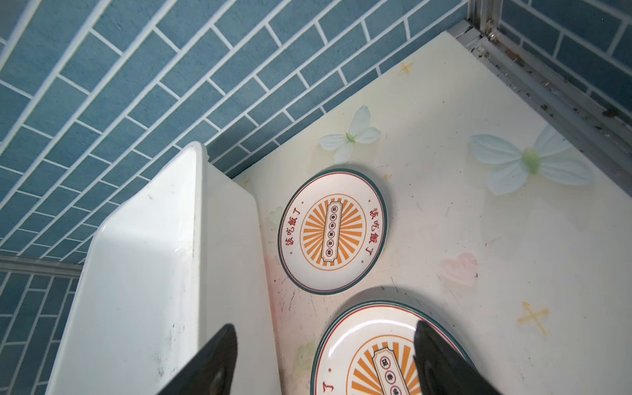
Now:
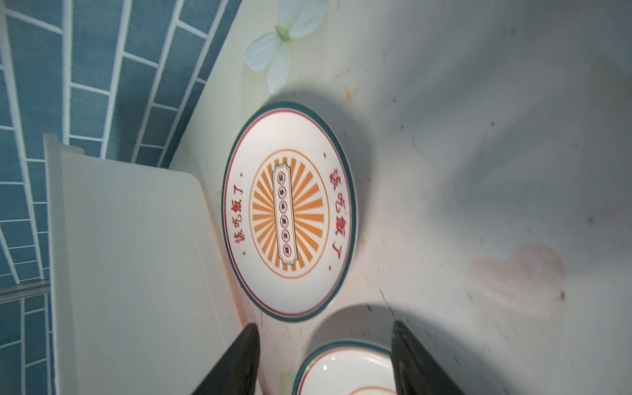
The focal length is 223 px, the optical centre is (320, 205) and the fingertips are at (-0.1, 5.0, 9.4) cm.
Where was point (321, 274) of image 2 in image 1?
[355, 266]
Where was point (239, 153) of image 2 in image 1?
[306, 190]
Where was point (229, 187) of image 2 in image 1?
[291, 208]
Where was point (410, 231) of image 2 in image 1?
[411, 245]
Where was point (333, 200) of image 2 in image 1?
[370, 225]
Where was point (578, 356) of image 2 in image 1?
[483, 302]
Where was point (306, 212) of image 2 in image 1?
[349, 230]
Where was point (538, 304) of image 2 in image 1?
[468, 280]
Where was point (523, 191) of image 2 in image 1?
[463, 231]
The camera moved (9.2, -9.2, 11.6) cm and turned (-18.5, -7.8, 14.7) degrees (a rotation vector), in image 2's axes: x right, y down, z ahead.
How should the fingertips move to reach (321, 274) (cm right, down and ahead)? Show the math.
In image 1: (355, 266)
Lens distortion: small
Corrected for the turn = (355, 266) rotated by (18.5, 7.8, -14.7) degrees = (391, 179)
Disparity in y = 179 - 274 = -95 px
Pixels from centre = 179 - 205 = -26 px
Depth = (focal length * move down - pixels from centre * move ahead) / disparity = (223 * (-9.2) - (-26) * 11.6) / (-95) = (-2051.6 - (-301.6)) / (-95) = -1750 / (-95) = 18.4 cm
Right of the camera ~ 0.1 cm
Down from the camera ~ 5.3 cm
Offset = (right, down, depth) - fingertips = (0.1, 5.3, 18.4) - (-0.1, 5.0, 9.4) = (0.2, 0.3, 9.0) cm
Would closing now pinch that exact spot? no
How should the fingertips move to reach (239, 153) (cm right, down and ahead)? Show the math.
In image 1: (306, 190)
Lens distortion: small
Corrected for the turn = (306, 190) rotated by (18.5, 7.8, -14.7) degrees = (323, 115)
Disparity in x = 323 - 239 = 84 px
Pixels from centre = 323 - 320 = 3 px
Depth = (focal length * move right - pixels from centre * move ahead) / disparity = (223 * 9.2 - 3 * 11.6) / 84 = (2051.6 - 34.8) / 84 = 2016.8 / 84 = 24.0 cm
Right of the camera ~ -8.8 cm
Down from the camera ~ -5.3 cm
Offset = (right, down, depth) - fingertips = (-8.8, -5.3, 24.0) - (-0.1, 5.0, 9.4) = (-8.7, -10.3, 14.6) cm
Would closing now pinch that exact spot? no
